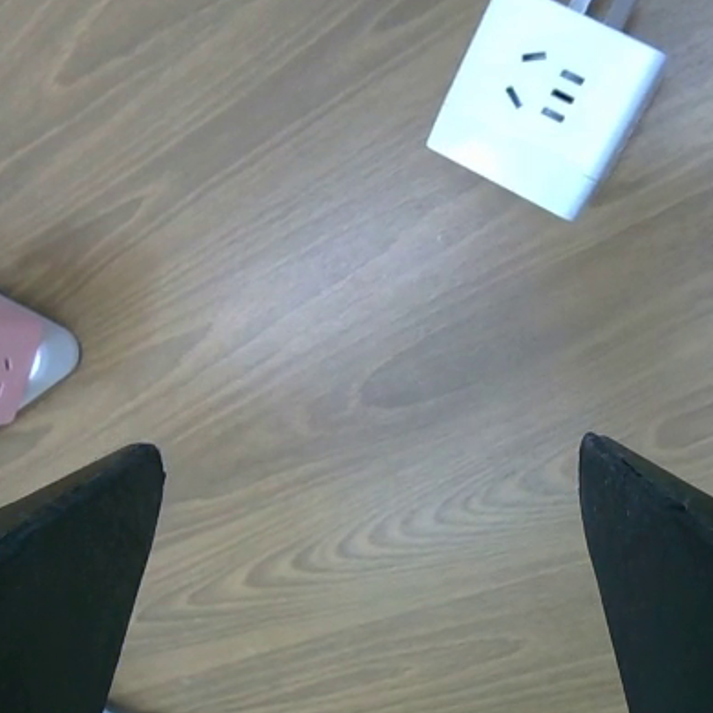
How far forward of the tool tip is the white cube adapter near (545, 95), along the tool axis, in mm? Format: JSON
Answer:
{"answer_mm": 134}
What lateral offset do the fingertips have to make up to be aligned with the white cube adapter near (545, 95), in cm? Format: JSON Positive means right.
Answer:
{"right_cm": 5.5}
